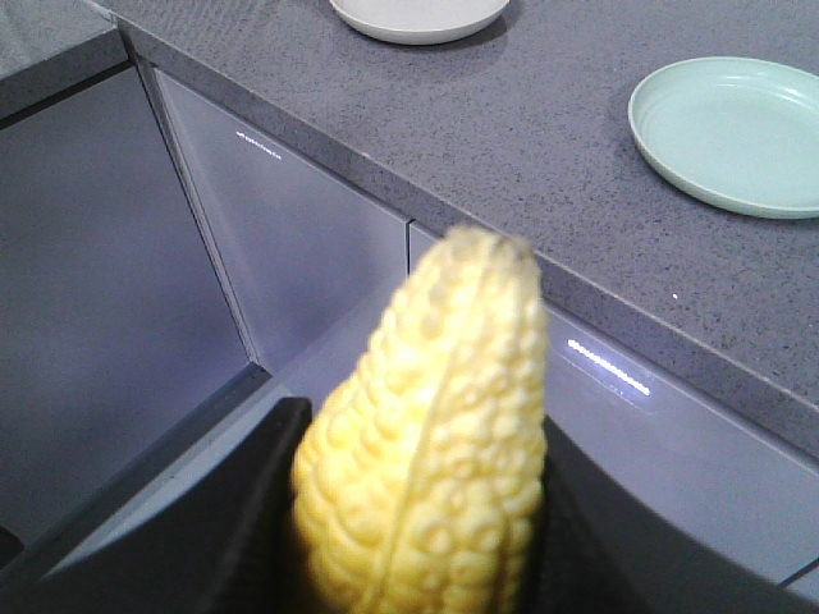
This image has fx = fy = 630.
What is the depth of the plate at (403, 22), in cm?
63.4
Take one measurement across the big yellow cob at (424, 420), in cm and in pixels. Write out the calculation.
Actual span ≈ 3.3 cm
Endpoints: (315, 420), (543, 420)
Apparent span = 543 − 315 = 228 px
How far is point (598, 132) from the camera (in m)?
0.546
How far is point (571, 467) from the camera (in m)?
0.091
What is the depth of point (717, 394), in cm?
42.7
